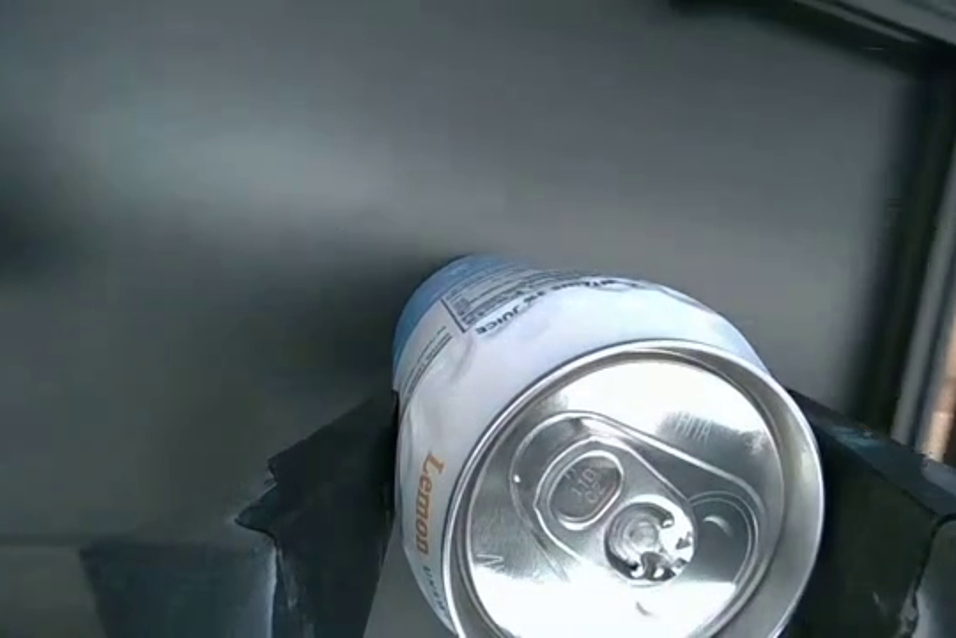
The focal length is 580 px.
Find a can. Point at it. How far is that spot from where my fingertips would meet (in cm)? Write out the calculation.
Where the fingertips would meet: pixel (569, 419), depth ≈ 10.9 cm
Can: pixel (608, 493), depth ≈ 7.7 cm
Ahead = object depth − fingertip depth = 7.7 − 10.9 = -3.2 cm
Right of the fingertips ≈ 0.2 cm
Down from the fingertips ≈ 0.5 cm
Straight-line distance = √(ahead² + right² + down²) = √((-3.2)² + 0.2² + 0.5²) = 3.2 cm
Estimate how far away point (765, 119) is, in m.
0.184
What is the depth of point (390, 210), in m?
0.167
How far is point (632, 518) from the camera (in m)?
0.078
